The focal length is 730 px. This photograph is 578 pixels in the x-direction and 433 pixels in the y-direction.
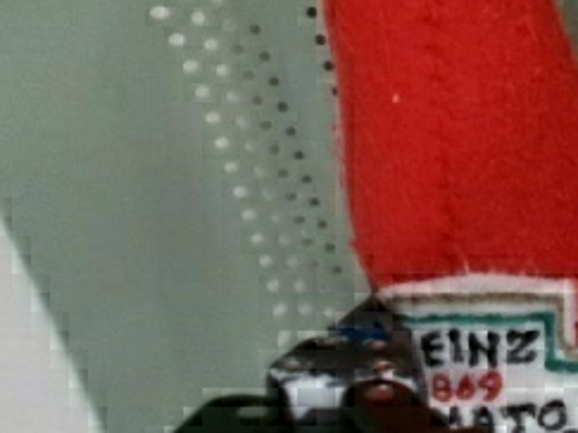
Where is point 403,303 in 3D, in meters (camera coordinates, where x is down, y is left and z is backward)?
(0.020, -0.026, -0.167)

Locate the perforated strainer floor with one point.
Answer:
[155, 208]

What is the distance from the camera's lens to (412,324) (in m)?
0.166

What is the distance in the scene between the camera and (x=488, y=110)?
164 mm

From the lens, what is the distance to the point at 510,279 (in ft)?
0.544

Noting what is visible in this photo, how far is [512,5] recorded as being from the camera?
162mm

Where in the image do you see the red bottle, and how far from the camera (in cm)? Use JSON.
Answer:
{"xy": [479, 151], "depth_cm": 16.4}

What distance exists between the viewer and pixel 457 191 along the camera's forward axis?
0.165 meters

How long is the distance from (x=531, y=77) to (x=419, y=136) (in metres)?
0.030

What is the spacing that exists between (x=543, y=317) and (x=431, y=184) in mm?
40

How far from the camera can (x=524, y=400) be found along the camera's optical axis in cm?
16.4

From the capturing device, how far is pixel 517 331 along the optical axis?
6.50 inches

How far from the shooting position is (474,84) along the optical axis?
16.3 cm

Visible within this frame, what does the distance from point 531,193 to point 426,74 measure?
3.7 cm

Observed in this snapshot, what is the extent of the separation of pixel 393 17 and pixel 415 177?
0.037 meters

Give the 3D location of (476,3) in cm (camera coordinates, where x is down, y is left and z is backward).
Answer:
(-4.8, -4.2, -16.1)
